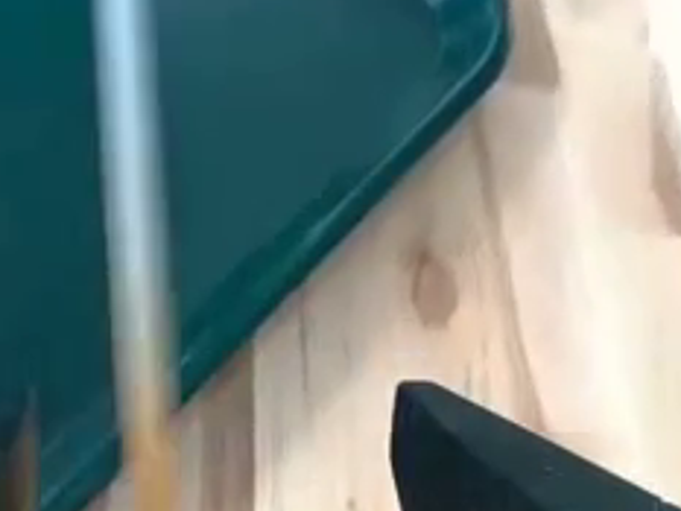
1. distance camera pixel column 226, row 392
29.8cm.
2. distance camera pixel column 583, row 211
38.5cm.
3. distance camera pixel column 580, row 284
36.6cm.
4. distance camera pixel column 378, row 302
33.3cm.
5. distance camera pixel column 662, row 208
39.9cm.
6. distance camera pixel column 100, row 147
32.6cm.
7. Pixel column 59, row 185 — depth?
Somewhere near 31.3cm.
